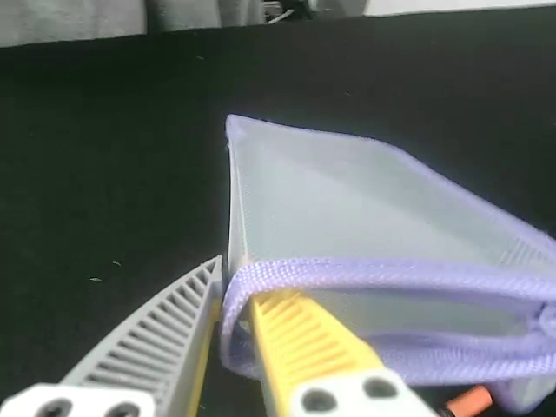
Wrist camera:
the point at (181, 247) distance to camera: 262 millimetres
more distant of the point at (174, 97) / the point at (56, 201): the point at (174, 97)
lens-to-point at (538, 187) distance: 313 millimetres
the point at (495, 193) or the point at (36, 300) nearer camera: the point at (36, 300)
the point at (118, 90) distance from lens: 339 millimetres
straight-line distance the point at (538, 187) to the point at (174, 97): 306 millimetres
